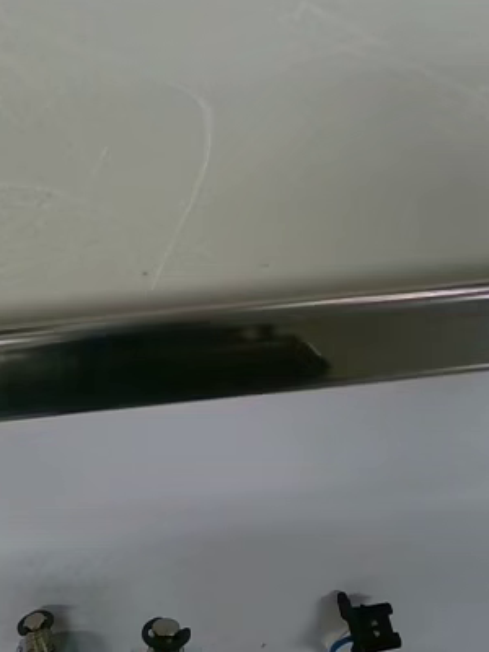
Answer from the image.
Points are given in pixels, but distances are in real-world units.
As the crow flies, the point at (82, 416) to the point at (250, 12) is 2.8 inches.
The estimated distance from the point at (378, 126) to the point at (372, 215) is 0.6 inches.
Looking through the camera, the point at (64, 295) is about 4.2 inches away.
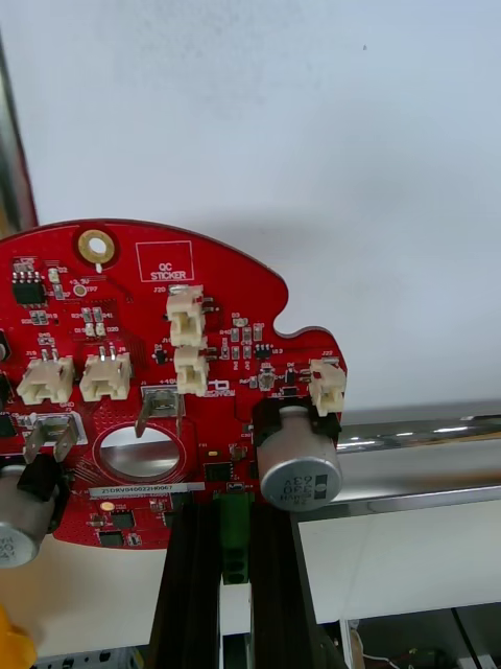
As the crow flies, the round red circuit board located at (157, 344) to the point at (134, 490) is 1.6 inches.
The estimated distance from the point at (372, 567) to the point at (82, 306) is 10.5 inches.
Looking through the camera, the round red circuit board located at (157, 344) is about 3.3 inches away.
